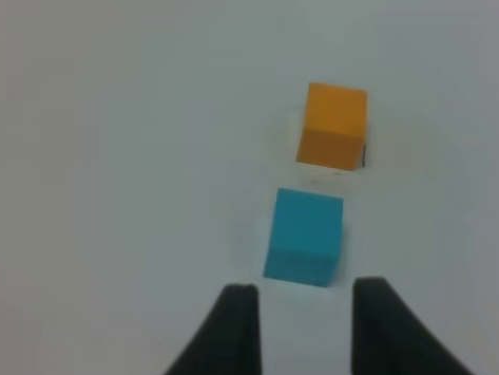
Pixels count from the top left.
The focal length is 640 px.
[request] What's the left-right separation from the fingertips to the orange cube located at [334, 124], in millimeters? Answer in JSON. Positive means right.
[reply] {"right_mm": 42}
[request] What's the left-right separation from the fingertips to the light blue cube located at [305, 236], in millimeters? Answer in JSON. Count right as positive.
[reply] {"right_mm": 19}
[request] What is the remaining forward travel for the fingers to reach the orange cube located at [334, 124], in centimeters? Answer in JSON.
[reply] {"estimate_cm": 28.5}
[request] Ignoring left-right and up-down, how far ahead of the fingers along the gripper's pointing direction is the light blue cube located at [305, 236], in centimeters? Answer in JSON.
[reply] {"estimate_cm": 21.5}
